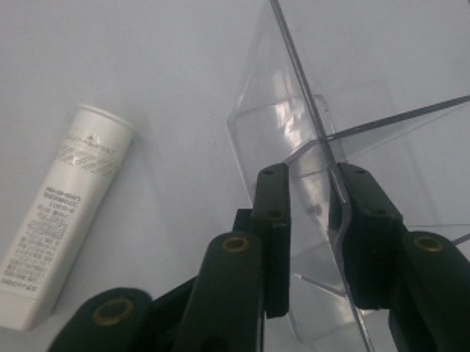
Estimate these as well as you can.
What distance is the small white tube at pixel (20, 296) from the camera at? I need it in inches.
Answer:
4.8 inches
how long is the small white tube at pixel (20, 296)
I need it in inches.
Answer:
3.4 inches
